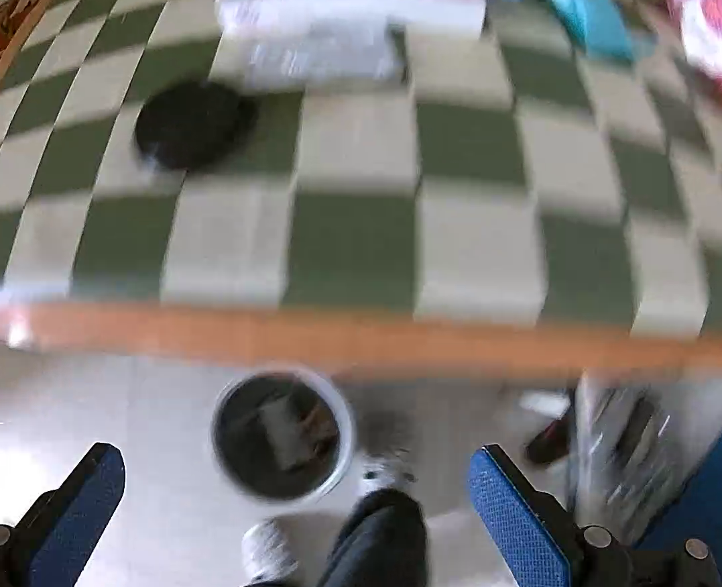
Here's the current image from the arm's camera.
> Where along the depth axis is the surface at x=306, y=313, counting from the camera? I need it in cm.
23.6
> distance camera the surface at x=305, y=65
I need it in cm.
28.0
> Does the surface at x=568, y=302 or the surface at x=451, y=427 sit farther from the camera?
surface at x=451, y=427
